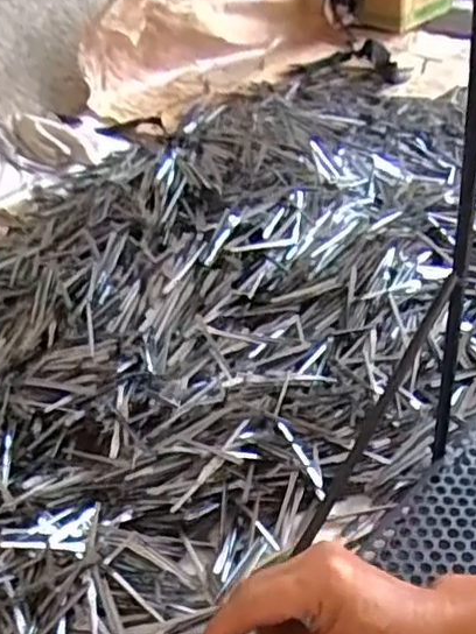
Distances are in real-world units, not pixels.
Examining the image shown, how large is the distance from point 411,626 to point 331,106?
2.740ft

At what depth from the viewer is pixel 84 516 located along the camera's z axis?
53.7cm

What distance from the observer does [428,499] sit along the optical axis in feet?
1.539

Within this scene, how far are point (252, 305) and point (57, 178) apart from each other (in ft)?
1.790

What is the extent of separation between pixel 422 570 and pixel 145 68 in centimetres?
109.7

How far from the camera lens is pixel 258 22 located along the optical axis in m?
1.426

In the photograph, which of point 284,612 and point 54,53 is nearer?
point 284,612

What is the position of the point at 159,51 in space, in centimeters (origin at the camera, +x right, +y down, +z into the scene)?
(-12.8, -43.7, 129.2)

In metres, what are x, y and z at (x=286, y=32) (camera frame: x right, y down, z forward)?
(0.100, -0.535, 1.451)

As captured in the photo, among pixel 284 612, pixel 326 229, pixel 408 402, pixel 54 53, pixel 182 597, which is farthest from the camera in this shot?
pixel 54 53

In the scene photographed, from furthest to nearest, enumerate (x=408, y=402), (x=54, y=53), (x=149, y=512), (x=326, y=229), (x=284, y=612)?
(x=54, y=53) > (x=326, y=229) > (x=408, y=402) > (x=149, y=512) > (x=284, y=612)

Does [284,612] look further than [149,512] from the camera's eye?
No

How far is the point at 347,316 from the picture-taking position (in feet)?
2.217

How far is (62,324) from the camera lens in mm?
659

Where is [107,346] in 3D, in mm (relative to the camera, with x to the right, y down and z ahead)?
(-117, 31, 650)

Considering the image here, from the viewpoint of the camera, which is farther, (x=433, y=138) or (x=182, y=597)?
(x=433, y=138)

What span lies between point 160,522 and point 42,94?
0.929 meters

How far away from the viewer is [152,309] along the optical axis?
0.672m

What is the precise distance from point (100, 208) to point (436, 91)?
0.758m

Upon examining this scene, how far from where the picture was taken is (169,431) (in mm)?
588

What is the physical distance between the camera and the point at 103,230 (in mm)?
735

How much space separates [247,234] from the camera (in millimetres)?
704

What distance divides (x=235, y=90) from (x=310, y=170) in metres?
0.559
